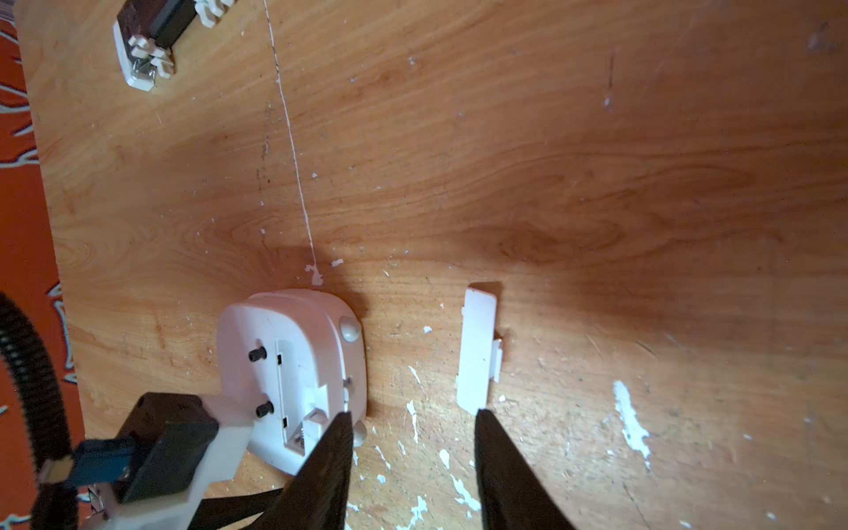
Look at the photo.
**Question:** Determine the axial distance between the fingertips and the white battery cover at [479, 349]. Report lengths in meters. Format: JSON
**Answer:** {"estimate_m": 0.047}

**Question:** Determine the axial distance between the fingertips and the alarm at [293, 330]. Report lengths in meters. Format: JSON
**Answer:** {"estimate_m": 0.059}

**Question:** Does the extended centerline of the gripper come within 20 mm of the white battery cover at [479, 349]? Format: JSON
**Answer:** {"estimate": false}

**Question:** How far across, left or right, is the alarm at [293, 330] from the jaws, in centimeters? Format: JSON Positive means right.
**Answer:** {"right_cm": -6.4}

